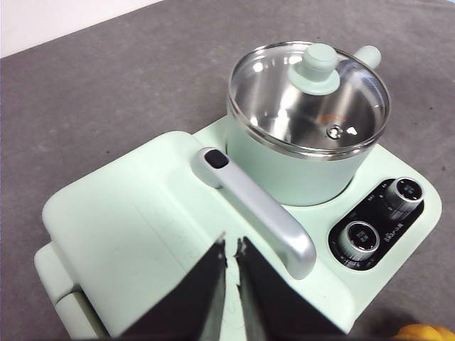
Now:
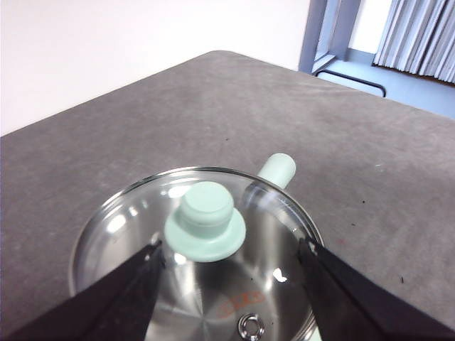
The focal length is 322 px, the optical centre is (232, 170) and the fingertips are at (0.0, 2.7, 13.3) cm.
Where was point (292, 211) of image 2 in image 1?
[374, 85]
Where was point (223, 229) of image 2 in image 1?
[325, 78]
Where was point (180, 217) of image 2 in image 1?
[299, 67]
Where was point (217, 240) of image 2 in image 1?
[320, 83]
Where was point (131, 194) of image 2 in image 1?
[268, 51]
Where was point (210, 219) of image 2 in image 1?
[322, 66]
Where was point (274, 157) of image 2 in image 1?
[366, 48]
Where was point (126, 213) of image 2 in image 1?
[263, 63]
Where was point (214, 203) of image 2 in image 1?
[326, 56]
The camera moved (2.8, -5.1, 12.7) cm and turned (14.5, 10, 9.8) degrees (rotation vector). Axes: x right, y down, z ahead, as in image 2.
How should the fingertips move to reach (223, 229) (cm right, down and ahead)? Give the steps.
Same point in image 1: (325, 78)
Lens distortion: small
Without the rotation = (325, 78) rotated by (-14.5, -10, -9.8) degrees = (255, 154)
Disparity in y = 154 - 229 = -75 px
Pixels from centre = 154 - 170 = -16 px
Depth = (focal length * move down - pixels from centre * move ahead) / disparity = (322 * (-5.1) - (-16) * 12.7) / (-75) = (-1642.2 - (-203.2)) / (-75) = -1439 / (-75) = 19.2 cm
Right of the camera = (x - centre x) * depth / focal length = (223 - 232) * 19.2 / 322 = -0.5 cm
Down from the camera = (y - centre y) * depth / focal length = (229 - 170) * 19.2 / 322 = 3.5 cm
From the fingertips = (right, down, depth) - fingertips = (-0.5, 3.5, 19.2) - (0.0, 2.7, 13.3) = (-0.5, 0.8, 5.9) cm
Would closing now pinch that exact spot? no
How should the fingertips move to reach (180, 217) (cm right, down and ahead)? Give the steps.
Same point in image 1: (299, 67)
Lens distortion: small
Without the rotation = (299, 67) rotated by (-14.5, -10, -9.8) degrees = (230, 148)
Disparity in y = 148 - 217 = -69 px
Pixels from centre = 148 - 170 = -22 px
Depth = (focal length * move down - pixels from centre * move ahead) / disparity = (322 * (-5.1) - (-22) * 12.7) / (-69) = (-1642.2 - (-279.4)) / (-69) = -1362.8 / (-69) = 19.8 cm
Right of the camera = (x - centre x) * depth / focal length = (180 - 232) * 19.8 / 322 = -3.2 cm
Down from the camera = (y - centre y) * depth / focal length = (217 - 170) * 19.8 / 322 = 2.9 cm
From the fingertips = (right, down, depth) - fingertips = (-3.2, 2.9, 19.8) - (0.0, 2.7, 13.3) = (-3.2, 0.2, 6.5) cm
Would closing now pinch that exact spot? no
